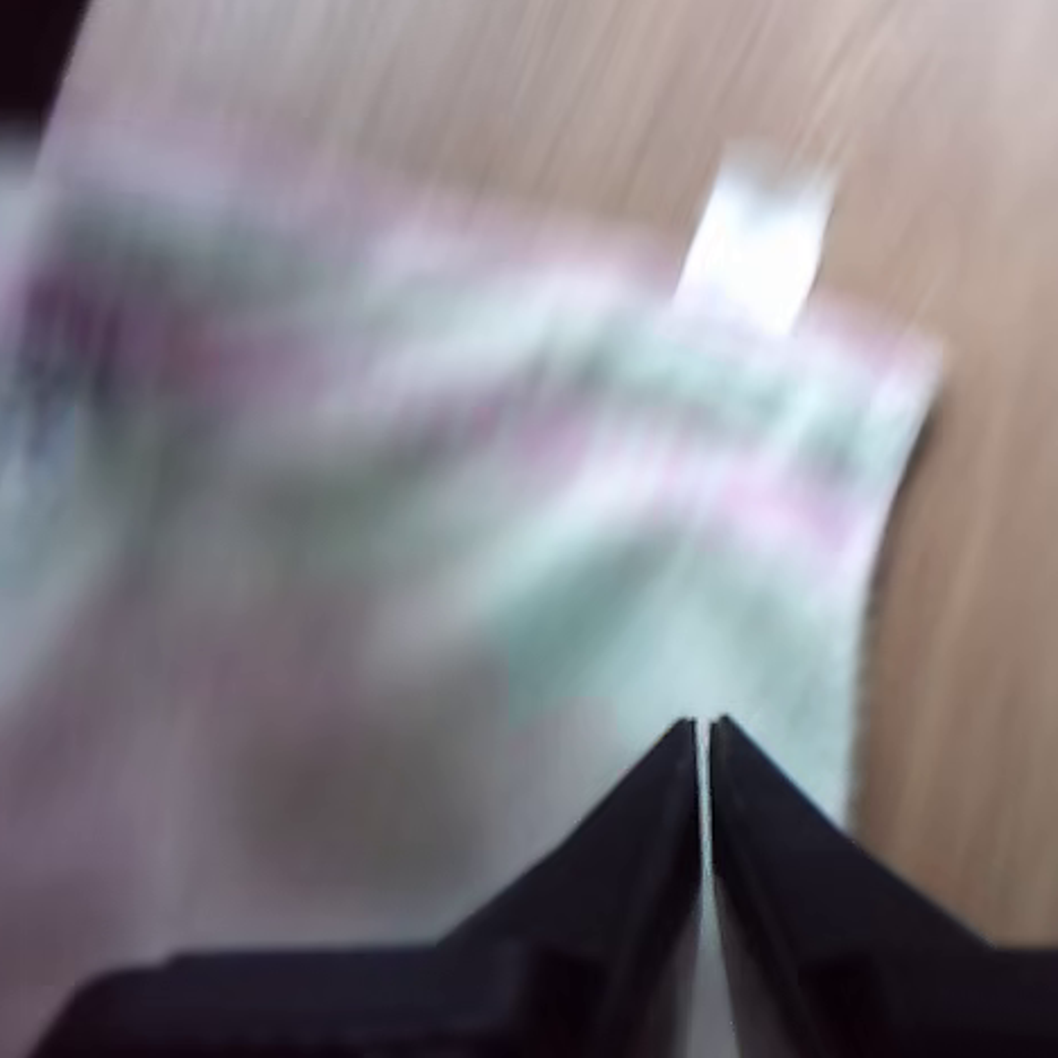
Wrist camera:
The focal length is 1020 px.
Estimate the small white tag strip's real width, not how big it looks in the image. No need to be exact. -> Around 3 centimeters, I'd say.
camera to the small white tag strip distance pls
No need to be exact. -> 25 centimeters.
